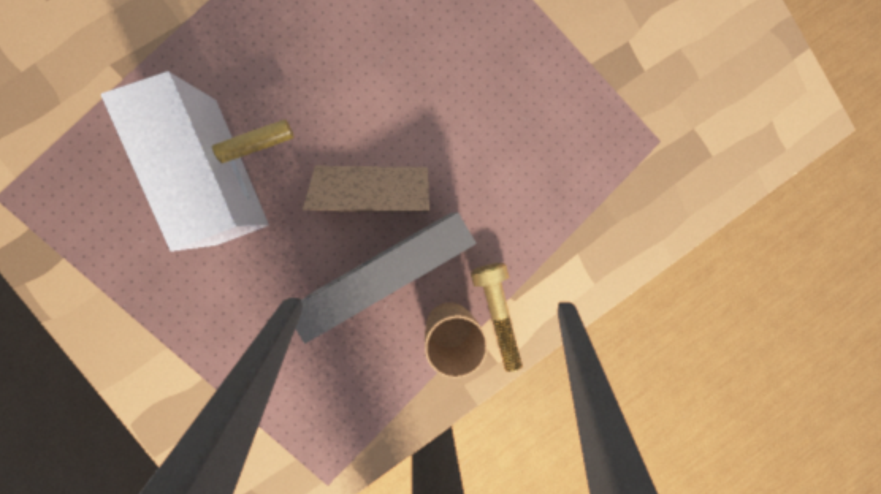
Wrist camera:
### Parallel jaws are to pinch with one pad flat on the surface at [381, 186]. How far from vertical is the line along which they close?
About 50 deg

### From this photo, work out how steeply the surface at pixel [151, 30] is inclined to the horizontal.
About 0 deg

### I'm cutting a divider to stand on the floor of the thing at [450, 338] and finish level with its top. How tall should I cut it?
About 8 cm

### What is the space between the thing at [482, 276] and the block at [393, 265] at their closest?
About 3 cm

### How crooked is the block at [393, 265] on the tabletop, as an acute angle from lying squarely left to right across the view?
About 30 deg

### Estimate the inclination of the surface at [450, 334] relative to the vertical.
About 90 deg

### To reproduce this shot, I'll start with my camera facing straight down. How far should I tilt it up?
About 5 deg

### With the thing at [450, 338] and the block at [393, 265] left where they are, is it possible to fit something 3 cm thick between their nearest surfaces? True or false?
True

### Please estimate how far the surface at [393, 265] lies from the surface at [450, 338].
About 13 cm

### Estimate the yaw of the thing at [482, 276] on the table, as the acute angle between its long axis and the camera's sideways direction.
About 75 deg

